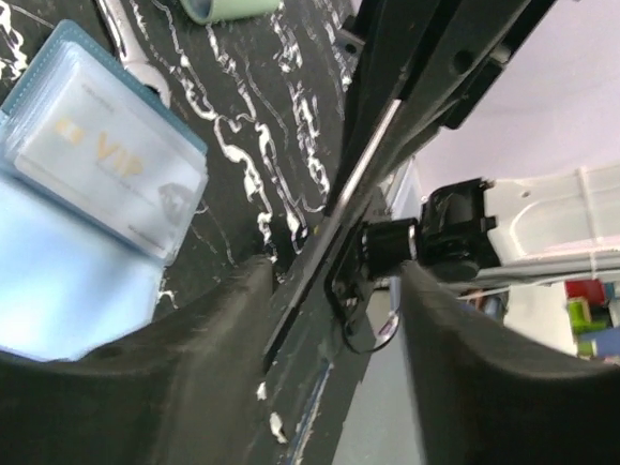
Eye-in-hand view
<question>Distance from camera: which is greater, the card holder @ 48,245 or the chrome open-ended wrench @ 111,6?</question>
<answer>It would be the chrome open-ended wrench.</answer>
